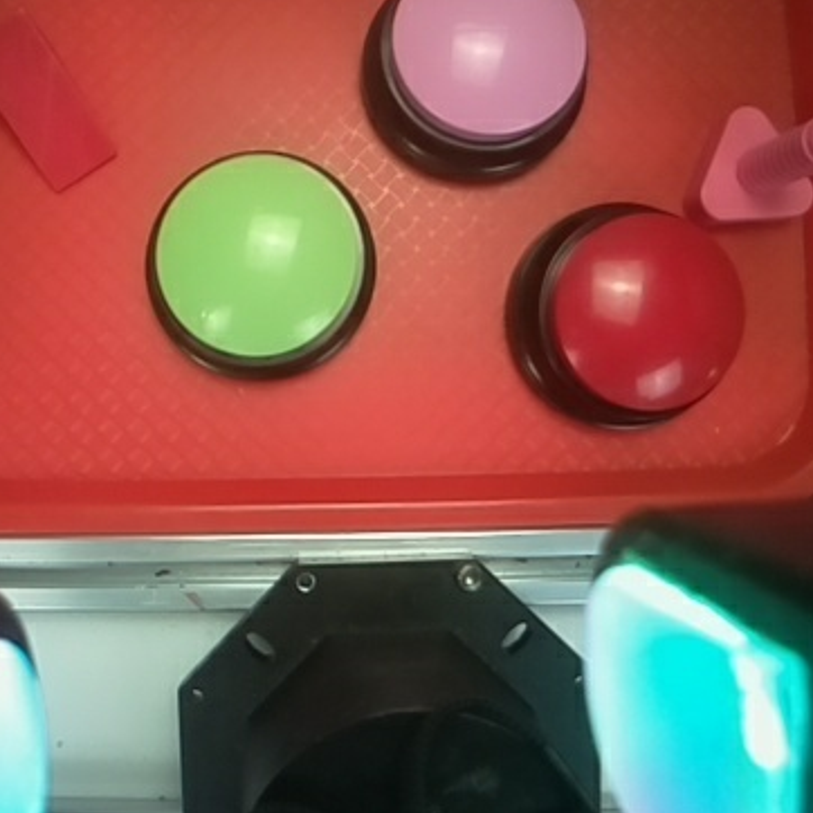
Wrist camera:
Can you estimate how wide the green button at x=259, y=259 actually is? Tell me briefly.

Looks like 0.071 meters.

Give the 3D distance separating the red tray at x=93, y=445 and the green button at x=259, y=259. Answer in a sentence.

It comes to 0.100 meters.

